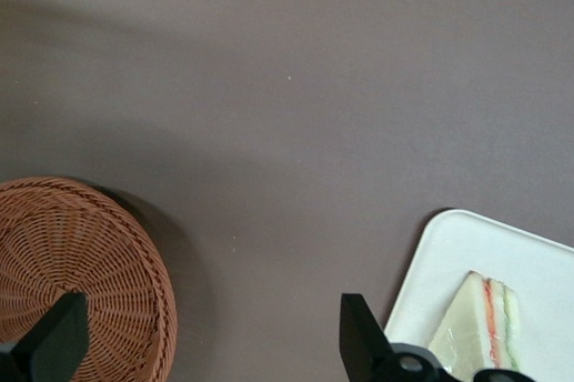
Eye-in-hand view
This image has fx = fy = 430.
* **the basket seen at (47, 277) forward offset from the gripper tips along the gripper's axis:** 32.4 centimeters.
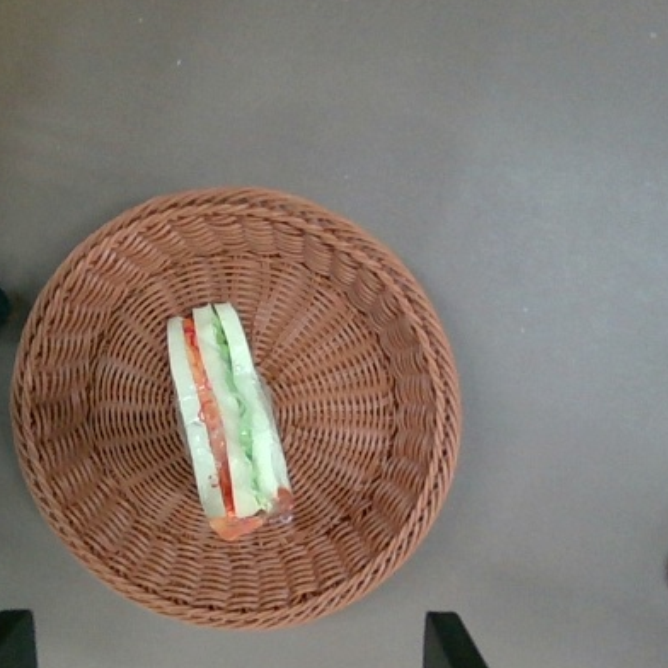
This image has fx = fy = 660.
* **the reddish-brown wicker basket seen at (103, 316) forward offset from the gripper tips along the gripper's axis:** 30.8 centimeters.
